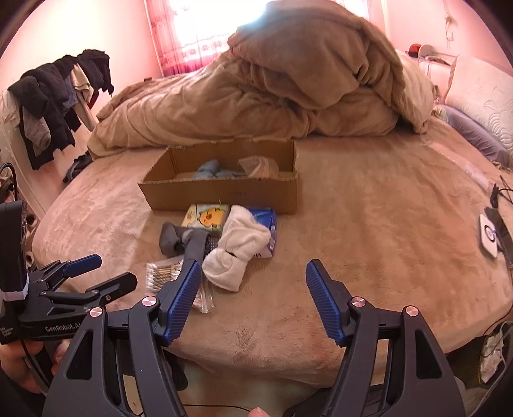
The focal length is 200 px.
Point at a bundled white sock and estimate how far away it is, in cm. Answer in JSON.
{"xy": [243, 238], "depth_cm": 21.4}
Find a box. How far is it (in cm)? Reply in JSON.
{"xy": [170, 187], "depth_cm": 27.6}
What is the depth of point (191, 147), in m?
0.360
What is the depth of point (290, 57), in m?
0.295
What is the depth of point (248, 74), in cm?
42.7
